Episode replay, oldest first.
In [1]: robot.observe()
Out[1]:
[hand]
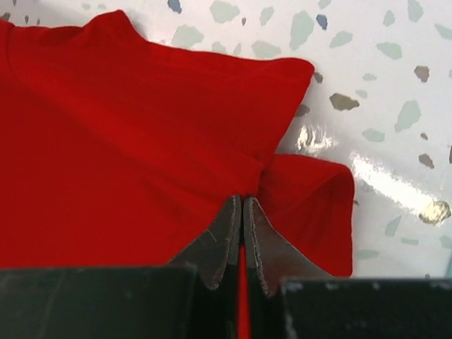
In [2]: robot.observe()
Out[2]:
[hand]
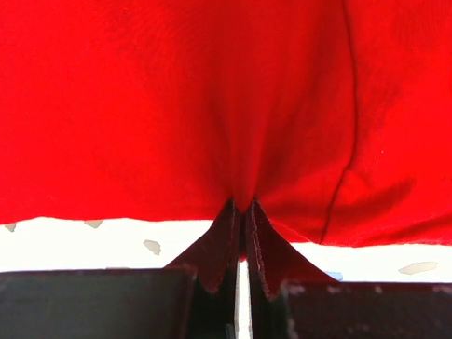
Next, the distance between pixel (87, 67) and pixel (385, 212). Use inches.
4.7 inches
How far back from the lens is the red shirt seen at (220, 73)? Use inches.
4.5 inches
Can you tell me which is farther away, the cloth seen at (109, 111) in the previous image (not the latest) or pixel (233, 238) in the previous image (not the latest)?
the cloth seen at (109, 111) in the previous image (not the latest)
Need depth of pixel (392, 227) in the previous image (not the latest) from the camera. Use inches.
9.1 inches
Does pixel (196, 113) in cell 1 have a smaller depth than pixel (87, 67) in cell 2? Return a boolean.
false
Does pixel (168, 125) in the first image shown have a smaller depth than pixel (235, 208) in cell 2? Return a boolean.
false
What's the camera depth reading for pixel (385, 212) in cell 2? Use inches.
5.6 inches
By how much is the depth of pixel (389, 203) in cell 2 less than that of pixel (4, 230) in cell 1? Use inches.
5.8 inches
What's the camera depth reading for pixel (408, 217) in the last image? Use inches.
5.7 inches
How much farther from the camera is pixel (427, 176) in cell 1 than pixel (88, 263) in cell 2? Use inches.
1.8 inches
